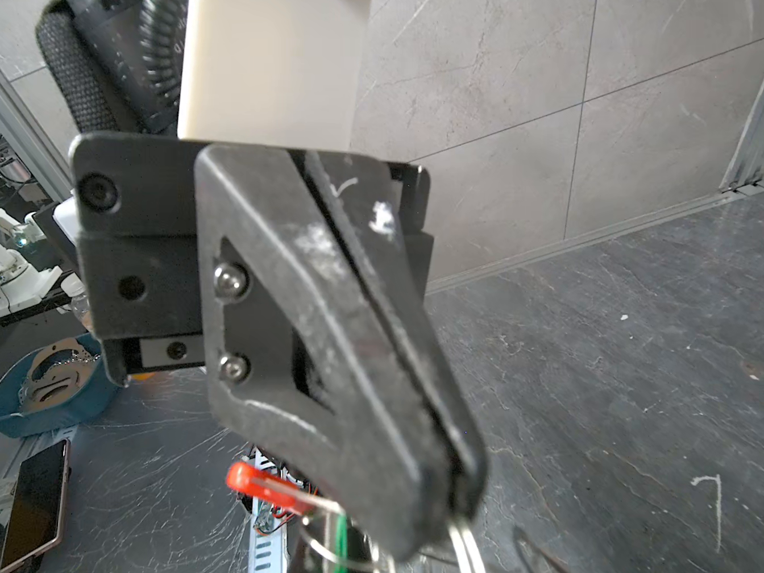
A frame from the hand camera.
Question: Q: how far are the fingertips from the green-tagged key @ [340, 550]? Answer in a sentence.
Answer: Measured from the fingertips, the green-tagged key @ [340, 550] is 1.8 cm away.

